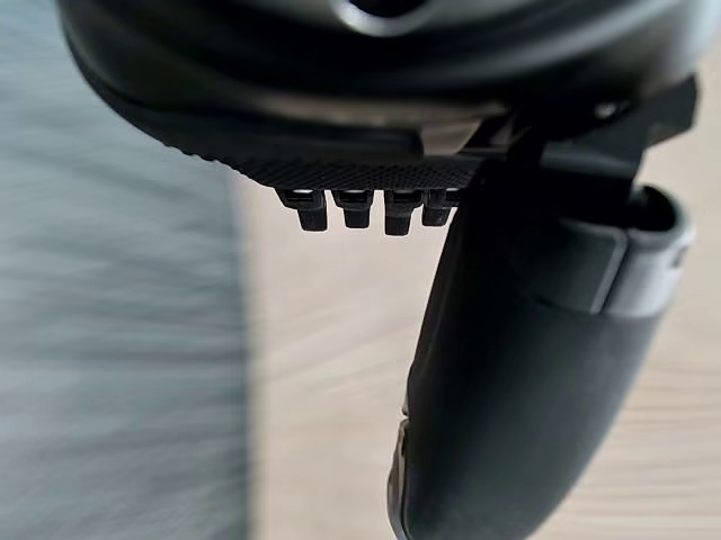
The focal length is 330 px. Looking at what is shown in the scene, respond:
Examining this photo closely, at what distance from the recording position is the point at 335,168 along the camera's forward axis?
7.0 centimetres

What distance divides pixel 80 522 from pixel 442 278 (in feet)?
2.145

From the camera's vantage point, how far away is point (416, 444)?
7.4cm

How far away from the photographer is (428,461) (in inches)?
2.81

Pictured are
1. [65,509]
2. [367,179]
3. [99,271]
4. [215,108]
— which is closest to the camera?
[215,108]

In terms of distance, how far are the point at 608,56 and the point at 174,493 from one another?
2.300ft

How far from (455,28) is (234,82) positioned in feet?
0.099

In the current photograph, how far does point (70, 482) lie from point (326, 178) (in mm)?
630

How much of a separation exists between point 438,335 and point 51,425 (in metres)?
0.635

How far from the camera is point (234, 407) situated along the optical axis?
627 mm

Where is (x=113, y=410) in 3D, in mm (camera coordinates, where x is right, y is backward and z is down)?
(-400, -514, 187)

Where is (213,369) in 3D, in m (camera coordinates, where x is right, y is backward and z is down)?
(-0.299, -0.623, 0.152)

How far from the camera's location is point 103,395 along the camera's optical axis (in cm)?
51.0

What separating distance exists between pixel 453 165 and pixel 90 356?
25.48 inches

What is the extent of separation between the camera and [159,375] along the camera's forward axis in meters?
0.568

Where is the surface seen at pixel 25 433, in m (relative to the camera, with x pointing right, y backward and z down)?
(-0.467, -0.441, 0.196)

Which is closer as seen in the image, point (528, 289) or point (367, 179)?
point (528, 289)

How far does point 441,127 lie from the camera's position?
0.053 metres

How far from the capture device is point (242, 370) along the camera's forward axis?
0.654m

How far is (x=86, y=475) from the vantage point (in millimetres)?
470

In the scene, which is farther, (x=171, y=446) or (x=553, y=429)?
(x=171, y=446)

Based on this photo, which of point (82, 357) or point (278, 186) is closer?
point (278, 186)

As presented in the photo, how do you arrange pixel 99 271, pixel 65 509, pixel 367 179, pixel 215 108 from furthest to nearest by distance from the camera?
pixel 99 271, pixel 65 509, pixel 367 179, pixel 215 108
